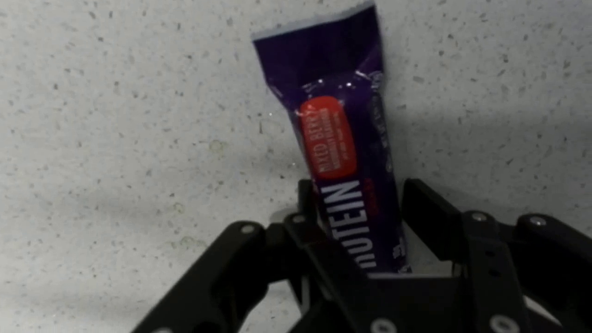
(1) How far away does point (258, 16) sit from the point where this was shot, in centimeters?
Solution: 13.5
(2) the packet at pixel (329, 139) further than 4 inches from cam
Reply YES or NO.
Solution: YES.
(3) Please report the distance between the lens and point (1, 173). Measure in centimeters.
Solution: 17.2
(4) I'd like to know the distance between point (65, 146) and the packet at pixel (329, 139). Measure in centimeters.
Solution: 12.8
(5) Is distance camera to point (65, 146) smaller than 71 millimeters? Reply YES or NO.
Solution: NO.
